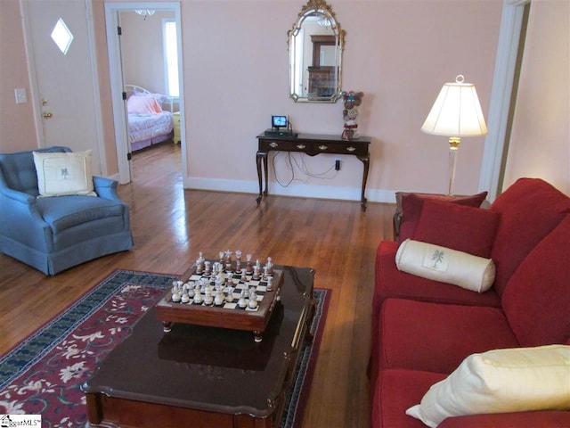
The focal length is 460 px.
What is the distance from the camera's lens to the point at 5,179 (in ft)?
11.6

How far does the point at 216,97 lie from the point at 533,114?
3.38 meters

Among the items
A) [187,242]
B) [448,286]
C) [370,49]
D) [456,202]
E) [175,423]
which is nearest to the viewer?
[175,423]

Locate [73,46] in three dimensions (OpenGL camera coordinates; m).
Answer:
(-2.22, 1.76, -4.88)

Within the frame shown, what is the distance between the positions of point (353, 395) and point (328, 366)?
0.24 meters

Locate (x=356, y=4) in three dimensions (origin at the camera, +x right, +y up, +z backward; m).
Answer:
(0.73, 2.15, -4.75)

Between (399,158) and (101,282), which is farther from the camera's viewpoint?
(399,158)

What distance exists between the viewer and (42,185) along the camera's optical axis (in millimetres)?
3645

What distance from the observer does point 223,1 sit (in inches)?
198

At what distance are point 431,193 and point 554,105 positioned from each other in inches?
93.8

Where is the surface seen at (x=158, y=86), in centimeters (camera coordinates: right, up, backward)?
(-252, 256, -929)

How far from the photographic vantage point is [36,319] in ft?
9.13

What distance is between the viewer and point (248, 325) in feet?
6.36

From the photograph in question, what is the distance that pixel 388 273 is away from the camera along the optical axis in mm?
2365

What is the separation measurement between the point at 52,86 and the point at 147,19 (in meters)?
4.99

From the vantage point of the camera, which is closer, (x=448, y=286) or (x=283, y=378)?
(x=283, y=378)

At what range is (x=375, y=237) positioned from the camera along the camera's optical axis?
13.9 ft

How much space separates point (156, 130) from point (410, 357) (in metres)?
7.44

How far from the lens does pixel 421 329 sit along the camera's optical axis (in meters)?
1.89

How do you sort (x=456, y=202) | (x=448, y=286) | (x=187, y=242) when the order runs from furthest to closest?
(x=187, y=242)
(x=456, y=202)
(x=448, y=286)

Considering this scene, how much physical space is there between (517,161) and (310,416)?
2479 millimetres

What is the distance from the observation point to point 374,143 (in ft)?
16.8

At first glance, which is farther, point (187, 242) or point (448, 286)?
point (187, 242)
